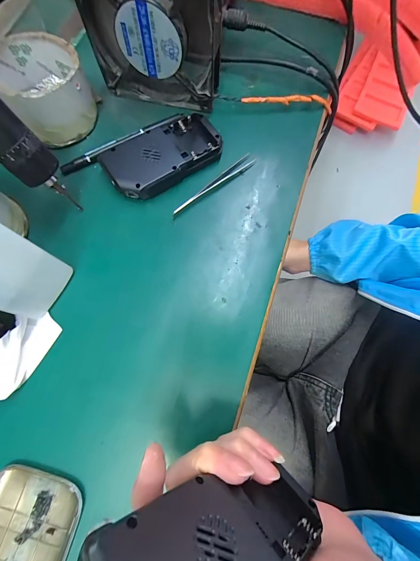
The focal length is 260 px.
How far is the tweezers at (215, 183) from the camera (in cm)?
26.6
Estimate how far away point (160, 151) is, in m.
0.256
